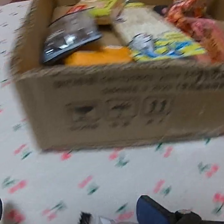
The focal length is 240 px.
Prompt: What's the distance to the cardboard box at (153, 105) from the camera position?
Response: 0.153 m

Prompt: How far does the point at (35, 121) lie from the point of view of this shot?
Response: 0.148 m

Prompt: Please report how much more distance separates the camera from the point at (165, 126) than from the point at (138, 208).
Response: 0.034 m

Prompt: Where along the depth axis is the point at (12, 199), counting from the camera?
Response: 0.153 m

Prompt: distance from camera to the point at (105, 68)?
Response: 0.126 m

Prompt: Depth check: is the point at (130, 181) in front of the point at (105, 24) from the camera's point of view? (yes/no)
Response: Yes

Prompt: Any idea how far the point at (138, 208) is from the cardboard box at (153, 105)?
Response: 0.065 m

